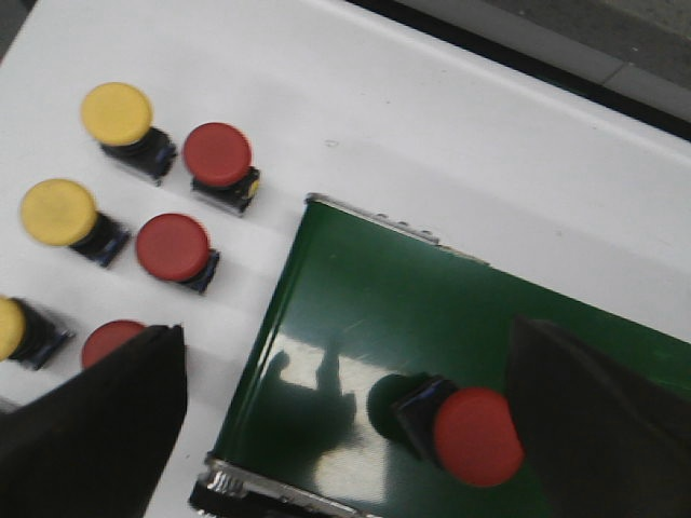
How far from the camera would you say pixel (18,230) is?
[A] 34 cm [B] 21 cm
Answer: A
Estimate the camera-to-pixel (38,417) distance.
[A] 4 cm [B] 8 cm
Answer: B
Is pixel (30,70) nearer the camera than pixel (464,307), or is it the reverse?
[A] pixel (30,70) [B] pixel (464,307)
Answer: B
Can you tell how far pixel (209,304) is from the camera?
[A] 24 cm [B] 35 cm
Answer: B
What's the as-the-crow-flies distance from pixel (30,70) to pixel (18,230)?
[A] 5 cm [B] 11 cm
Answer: B
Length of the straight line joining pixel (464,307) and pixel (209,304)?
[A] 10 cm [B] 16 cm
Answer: B
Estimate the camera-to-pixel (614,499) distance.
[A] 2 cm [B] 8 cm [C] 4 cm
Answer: B
